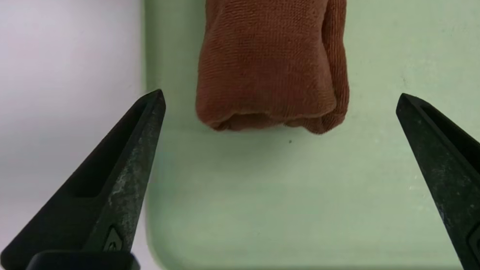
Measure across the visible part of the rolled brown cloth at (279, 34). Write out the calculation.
Real span ≈ 7.0 cm
Edge pixels: (205, 34), (343, 34)
Apparent span = 343 - 205 = 138 px
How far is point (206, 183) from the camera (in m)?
0.199
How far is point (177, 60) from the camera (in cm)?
19.9
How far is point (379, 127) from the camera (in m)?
0.193
